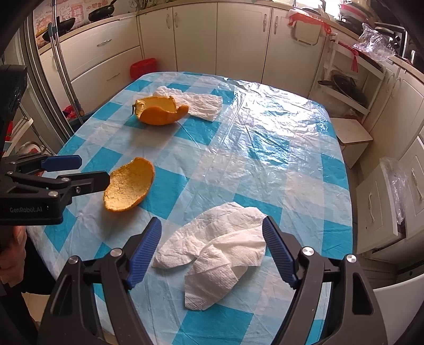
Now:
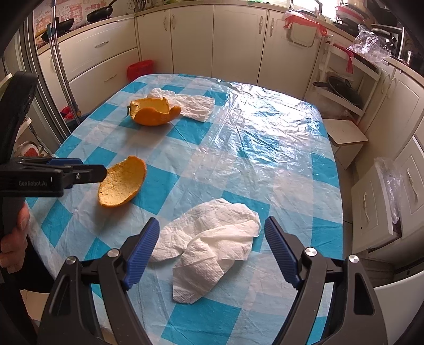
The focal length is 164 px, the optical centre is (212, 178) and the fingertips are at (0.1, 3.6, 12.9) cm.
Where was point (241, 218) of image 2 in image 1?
[253, 222]
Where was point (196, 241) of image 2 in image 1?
[209, 248]
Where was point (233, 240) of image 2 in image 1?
[247, 246]
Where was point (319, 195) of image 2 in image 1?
[330, 198]
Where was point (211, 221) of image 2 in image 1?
[224, 227]
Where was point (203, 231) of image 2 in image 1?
[216, 236]
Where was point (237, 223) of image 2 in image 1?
[250, 228]
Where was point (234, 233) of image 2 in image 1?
[247, 239]
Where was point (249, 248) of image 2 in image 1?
[263, 253]
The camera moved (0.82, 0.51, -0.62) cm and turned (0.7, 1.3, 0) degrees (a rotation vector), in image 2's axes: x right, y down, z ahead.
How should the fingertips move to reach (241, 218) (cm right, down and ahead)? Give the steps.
Same point in image 1: (253, 222)
Lens distortion: small
With the camera's turn undone = (253, 222) rotated by (-0.7, -1.3, 0) degrees = (249, 224)
Disparity in x = 249 - 241 = 8 px, too small to triangulate
Depth by eye ≈ 15.4 cm
Right of the camera ≈ 2.8 cm
Down from the camera ≈ 3.9 cm
Offset = (right, down, depth) - fingertips = (2.8, 3.9, 15.4) - (0.1, 3.6, 12.9) = (2.7, 0.3, 2.5) cm
Would closing now pinch that exact spot? no
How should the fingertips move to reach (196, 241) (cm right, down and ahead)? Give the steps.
Same point in image 1: (209, 248)
Lens distortion: small
With the camera's turn undone = (209, 248) rotated by (-0.7, -1.3, 0) degrees = (205, 250)
Disparity in x = 205 - 196 = 9 px, too small to triangulate
Depth by eye ≈ 12.8 cm
Right of the camera ≈ -1.3 cm
Down from the camera ≈ 5.3 cm
Offset = (right, down, depth) - fingertips = (-1.3, 5.3, 12.8) - (0.1, 3.6, 12.9) = (-1.4, 1.7, -0.1) cm
Would closing now pinch that exact spot? maybe
